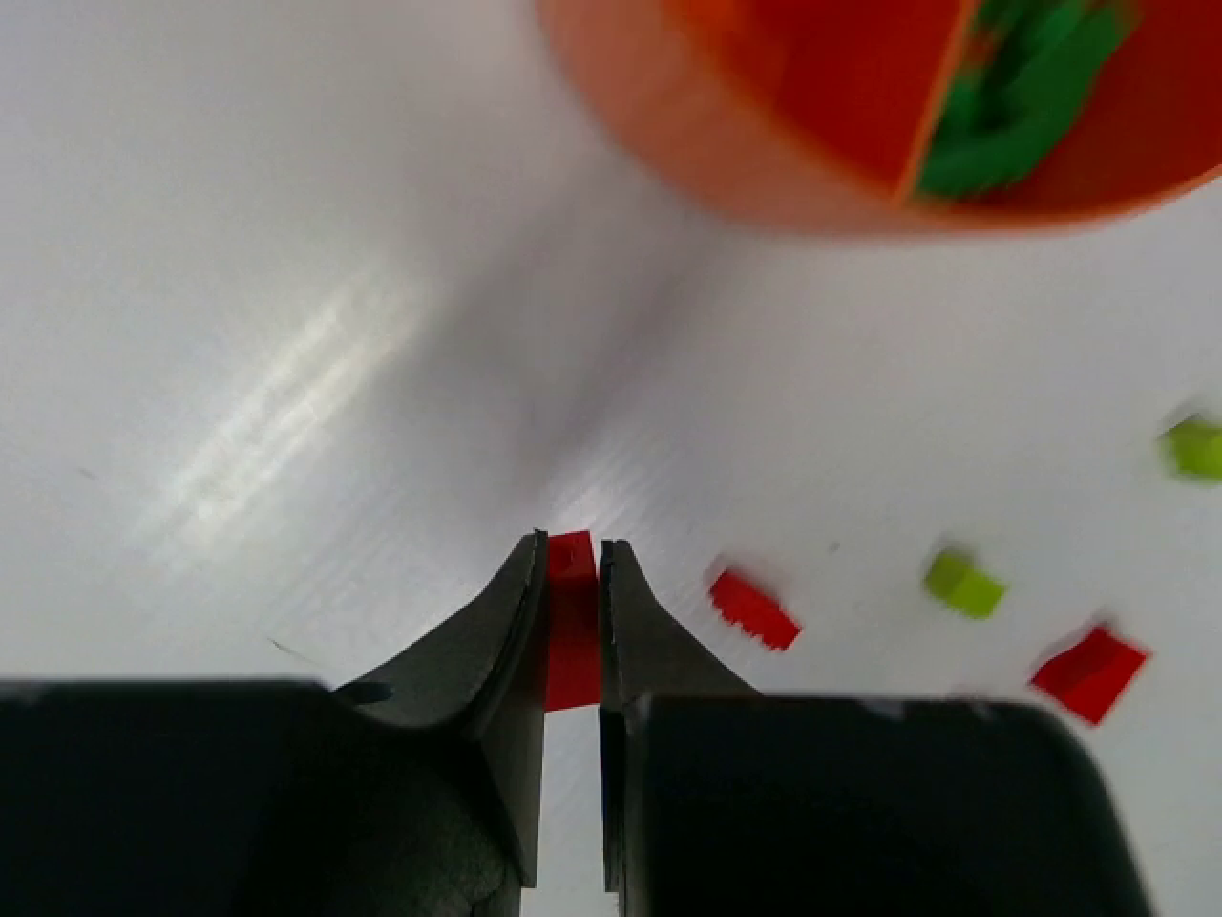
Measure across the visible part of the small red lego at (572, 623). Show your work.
Physical size ≈ 3.4 cm
Edge pixels: (572, 533), (572, 707)
Size in the image = 707 - 533 = 174 px
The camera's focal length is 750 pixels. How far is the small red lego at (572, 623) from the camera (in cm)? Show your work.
Depth = focal length × physical size / size in the image = 750 × 3.4 / 174 = 14.7 cm
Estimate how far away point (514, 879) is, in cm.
9.1
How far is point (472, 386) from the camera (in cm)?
19.6
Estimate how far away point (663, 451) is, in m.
0.210
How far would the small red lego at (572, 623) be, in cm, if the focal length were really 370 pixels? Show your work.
Depth = focal length × physical size / size in the image = 370 × 3.4 / 174 = 7.2 cm
